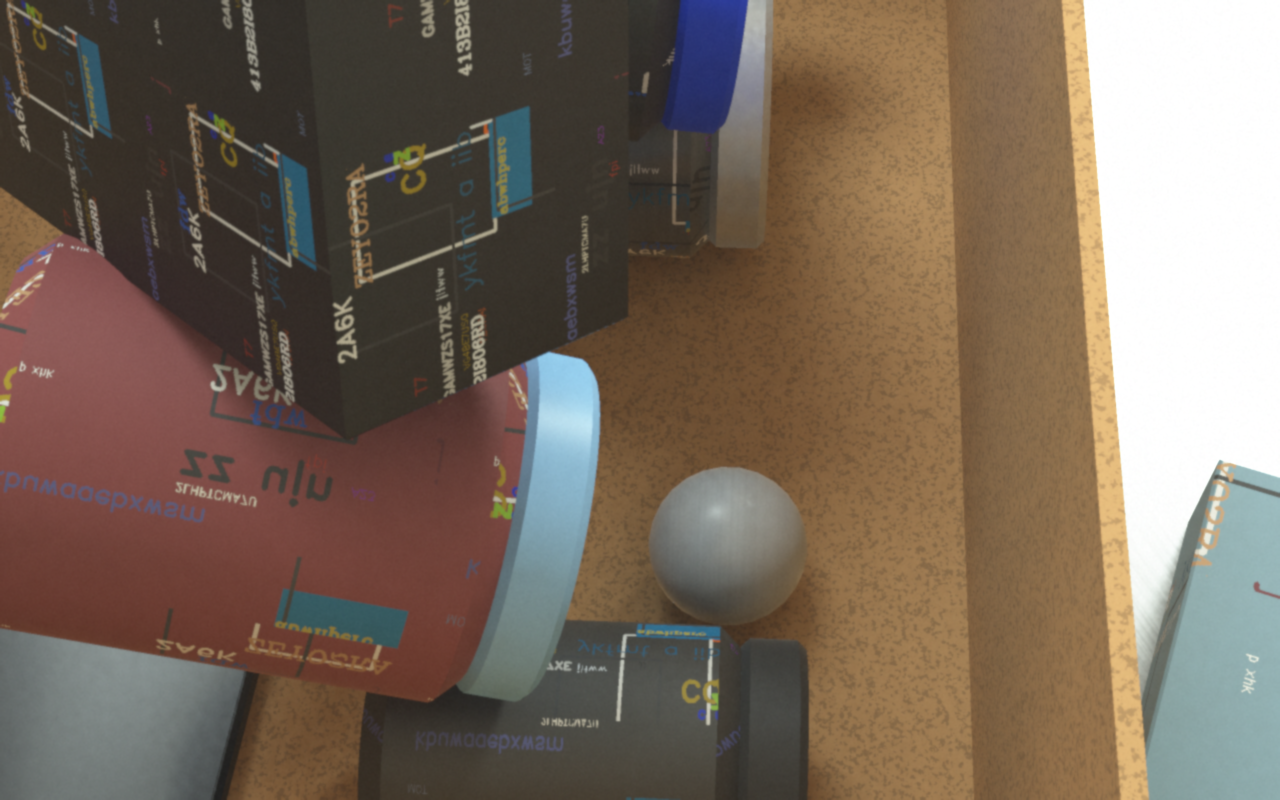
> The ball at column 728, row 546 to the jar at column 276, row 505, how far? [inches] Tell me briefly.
That's roughly 5.6 inches.
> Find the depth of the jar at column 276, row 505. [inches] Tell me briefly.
The depth is 14.5 inches.
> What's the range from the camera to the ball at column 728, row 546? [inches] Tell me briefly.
Close to 18.8 inches.
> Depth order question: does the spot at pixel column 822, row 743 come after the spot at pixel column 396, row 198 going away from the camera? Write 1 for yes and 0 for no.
1
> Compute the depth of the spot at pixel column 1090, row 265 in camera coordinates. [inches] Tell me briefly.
I'd estimate 14.2 inches.
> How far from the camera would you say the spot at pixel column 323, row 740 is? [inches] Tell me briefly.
It's roughly 19.5 inches from the lens.
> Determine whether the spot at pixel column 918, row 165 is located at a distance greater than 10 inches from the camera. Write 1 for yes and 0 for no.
1
